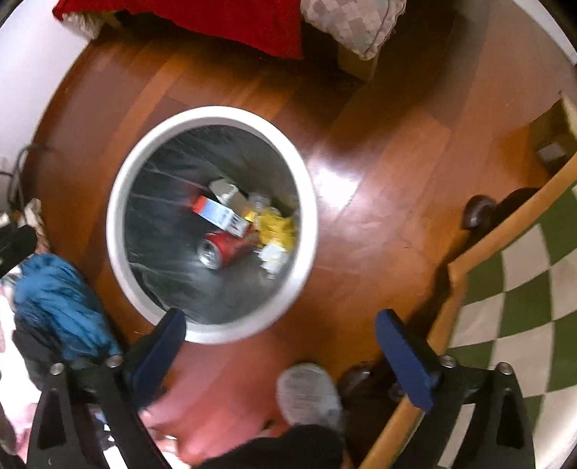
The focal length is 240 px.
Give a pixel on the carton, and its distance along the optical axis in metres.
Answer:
(220, 216), 0.333 metres

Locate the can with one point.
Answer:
[218,248]

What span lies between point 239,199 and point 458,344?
1.252ft

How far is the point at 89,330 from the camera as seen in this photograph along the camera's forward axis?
0.407 metres

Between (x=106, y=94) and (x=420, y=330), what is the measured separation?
1232mm

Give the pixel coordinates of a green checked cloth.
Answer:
[531, 275]

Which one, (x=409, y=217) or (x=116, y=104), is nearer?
(x=409, y=217)

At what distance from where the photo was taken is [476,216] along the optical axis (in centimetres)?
37.5

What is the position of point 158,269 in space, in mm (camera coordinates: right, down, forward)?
(-168, 44, 272)

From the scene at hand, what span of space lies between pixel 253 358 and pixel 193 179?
38.7 cm

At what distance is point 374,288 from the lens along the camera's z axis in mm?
436

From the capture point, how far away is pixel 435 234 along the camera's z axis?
0.419 meters

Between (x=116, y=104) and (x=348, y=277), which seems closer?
(x=348, y=277)

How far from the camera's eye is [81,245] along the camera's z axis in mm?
555

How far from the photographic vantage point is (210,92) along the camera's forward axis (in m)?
0.498

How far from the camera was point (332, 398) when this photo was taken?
380 mm

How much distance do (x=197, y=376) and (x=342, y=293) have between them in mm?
412

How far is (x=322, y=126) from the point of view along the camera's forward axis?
456 millimetres

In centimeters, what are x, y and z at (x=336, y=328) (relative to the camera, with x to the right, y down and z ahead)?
(9.9, 18.8, 44.4)

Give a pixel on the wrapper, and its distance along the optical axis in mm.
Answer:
[276,225], 377 mm

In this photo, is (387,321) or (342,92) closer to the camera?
(387,321)
